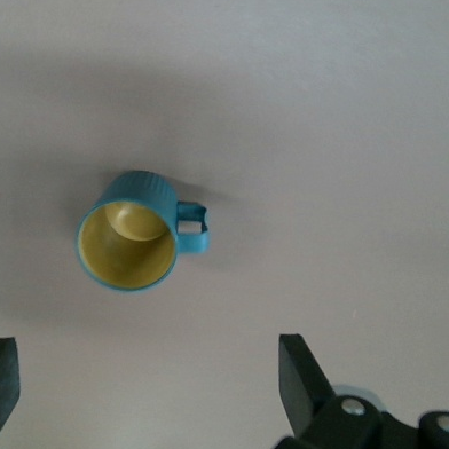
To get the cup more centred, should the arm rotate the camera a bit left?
Yes

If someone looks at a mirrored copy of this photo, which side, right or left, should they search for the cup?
Right

